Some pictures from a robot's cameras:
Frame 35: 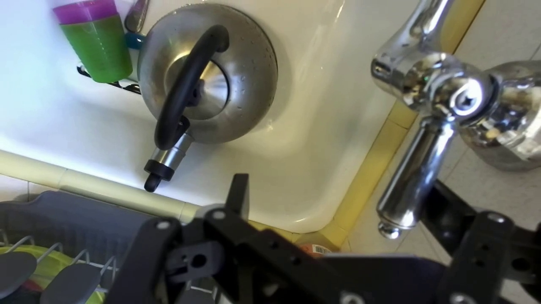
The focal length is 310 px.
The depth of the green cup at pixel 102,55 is 17 inches.
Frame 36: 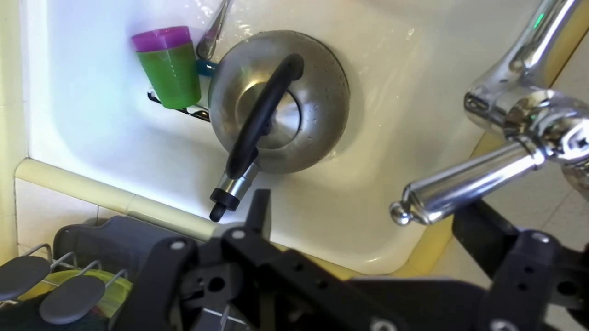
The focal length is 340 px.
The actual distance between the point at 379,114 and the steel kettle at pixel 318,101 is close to 6 inches.
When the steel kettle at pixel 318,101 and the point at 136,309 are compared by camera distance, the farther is the steel kettle at pixel 318,101.
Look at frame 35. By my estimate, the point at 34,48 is 17 inches from the camera.
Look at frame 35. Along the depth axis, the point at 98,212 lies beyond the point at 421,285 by 11 inches.
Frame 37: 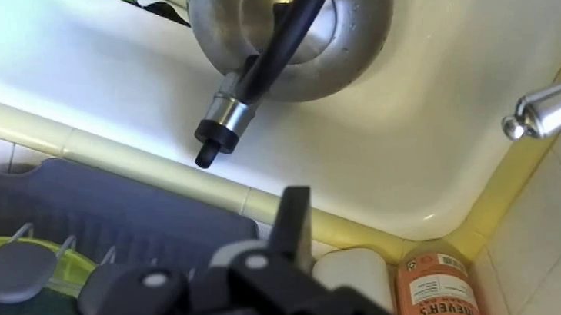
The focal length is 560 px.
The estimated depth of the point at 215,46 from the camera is 19 inches.
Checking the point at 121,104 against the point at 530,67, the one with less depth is the point at 530,67.
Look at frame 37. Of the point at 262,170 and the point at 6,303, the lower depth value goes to the point at 6,303.
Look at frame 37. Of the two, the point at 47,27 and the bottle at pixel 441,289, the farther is the point at 47,27.
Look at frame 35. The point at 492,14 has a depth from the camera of 10 inches.
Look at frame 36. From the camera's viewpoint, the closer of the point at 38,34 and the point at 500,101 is the point at 500,101.
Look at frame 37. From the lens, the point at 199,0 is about 19 inches away.
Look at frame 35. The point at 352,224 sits 16 inches from the camera.
